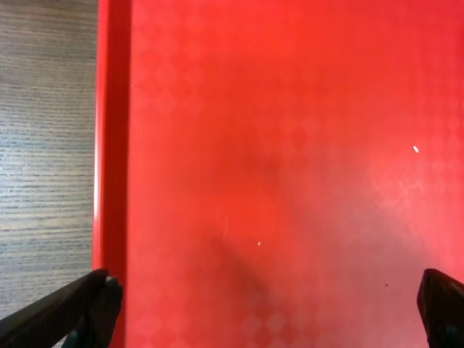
In this image, is the red tray at 300,165 less than 0.06m from the tips of the fingers? True or false?
Answer: false
